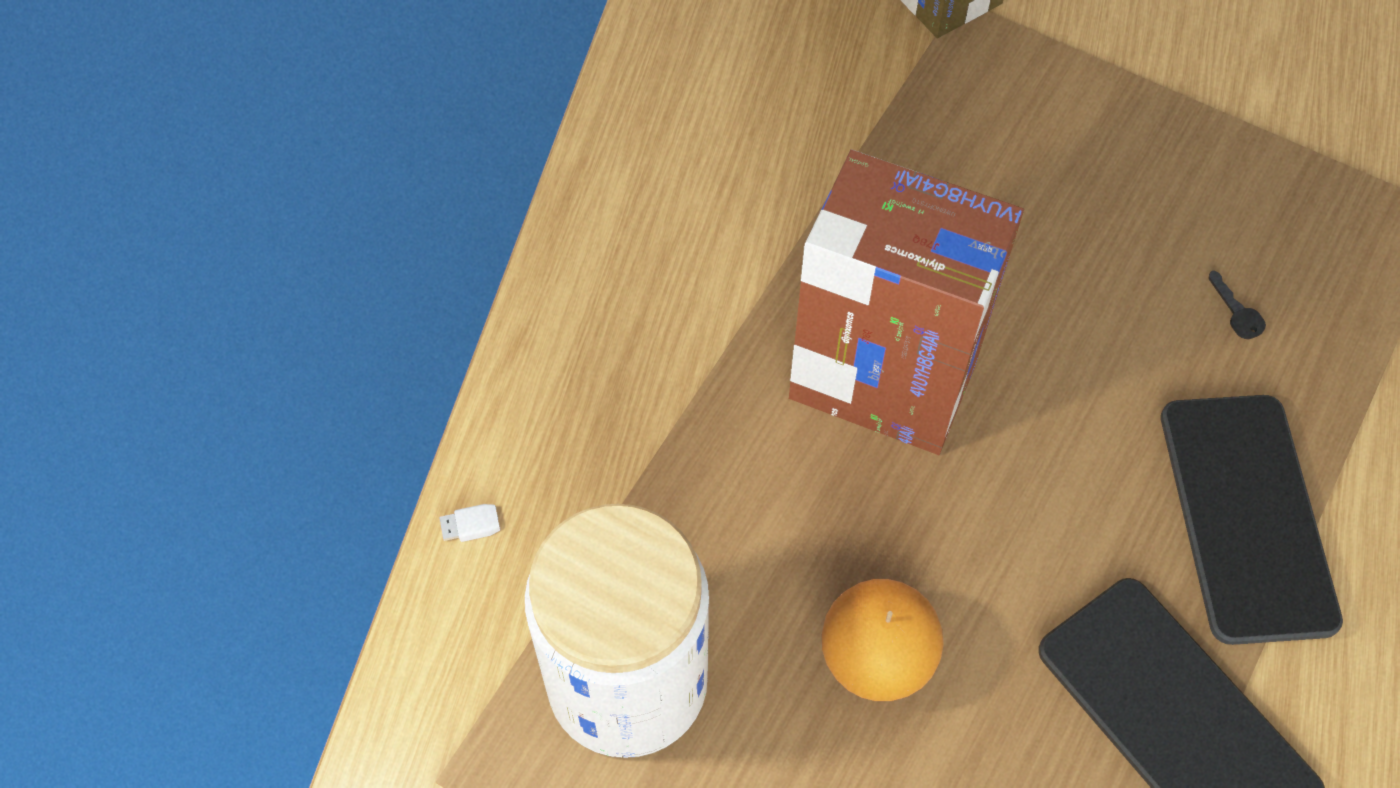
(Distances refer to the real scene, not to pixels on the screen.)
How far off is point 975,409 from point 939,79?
25.0cm

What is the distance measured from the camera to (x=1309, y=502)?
0.902 meters

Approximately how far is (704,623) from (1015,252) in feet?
1.223

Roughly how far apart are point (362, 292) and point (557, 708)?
1.144m

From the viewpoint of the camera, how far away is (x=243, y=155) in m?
1.967

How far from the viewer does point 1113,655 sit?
0.858 metres

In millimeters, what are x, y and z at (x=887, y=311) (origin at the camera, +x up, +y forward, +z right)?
(43, 817, 97)

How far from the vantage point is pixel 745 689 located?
2.812ft

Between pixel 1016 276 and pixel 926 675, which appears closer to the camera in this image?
pixel 926 675

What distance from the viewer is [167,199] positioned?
1935 mm

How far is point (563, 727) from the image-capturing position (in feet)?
2.749

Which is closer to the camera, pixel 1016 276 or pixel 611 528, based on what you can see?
pixel 611 528

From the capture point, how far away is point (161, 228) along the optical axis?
1915mm

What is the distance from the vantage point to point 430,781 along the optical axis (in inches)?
32.88

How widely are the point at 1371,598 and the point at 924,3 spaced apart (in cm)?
47.4

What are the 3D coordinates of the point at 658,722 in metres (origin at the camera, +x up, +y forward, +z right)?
(-0.165, 0.793, -0.021)

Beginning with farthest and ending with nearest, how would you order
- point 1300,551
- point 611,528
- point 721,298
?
1. point 721,298
2. point 1300,551
3. point 611,528
